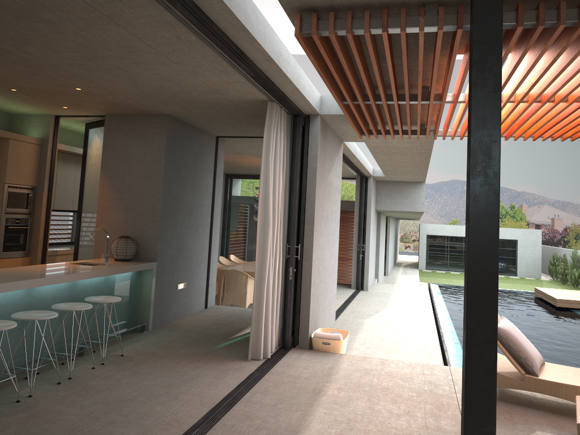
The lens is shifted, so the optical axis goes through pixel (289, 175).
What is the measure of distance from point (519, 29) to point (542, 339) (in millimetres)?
7831

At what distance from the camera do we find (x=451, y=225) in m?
30.1

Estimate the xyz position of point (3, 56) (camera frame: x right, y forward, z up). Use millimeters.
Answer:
(-2688, 4699, 1113)

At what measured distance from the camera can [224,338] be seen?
6.44 metres

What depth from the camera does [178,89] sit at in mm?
5592

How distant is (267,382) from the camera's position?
16.1 feet

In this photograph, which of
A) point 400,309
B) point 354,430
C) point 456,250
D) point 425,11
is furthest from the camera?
point 456,250

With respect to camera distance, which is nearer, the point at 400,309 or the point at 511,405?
the point at 511,405

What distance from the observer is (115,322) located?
6.22 metres

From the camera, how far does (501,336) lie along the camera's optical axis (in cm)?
479

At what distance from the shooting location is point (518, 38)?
3586mm

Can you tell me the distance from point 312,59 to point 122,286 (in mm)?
4165

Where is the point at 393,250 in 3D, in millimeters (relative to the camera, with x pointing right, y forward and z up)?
(6391, 30777, -4586)

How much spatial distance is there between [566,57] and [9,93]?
606cm

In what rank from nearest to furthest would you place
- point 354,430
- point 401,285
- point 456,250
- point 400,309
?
1. point 354,430
2. point 400,309
3. point 401,285
4. point 456,250

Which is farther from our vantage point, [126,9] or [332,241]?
[332,241]

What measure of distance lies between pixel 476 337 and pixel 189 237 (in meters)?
6.18

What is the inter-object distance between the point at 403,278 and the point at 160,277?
62.4 ft

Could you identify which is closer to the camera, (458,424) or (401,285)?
(458,424)

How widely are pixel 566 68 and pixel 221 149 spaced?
6269mm

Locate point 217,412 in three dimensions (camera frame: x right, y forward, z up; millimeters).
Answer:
(-585, 4025, -1907)

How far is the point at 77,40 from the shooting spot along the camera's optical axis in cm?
413

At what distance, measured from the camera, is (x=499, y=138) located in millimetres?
2125
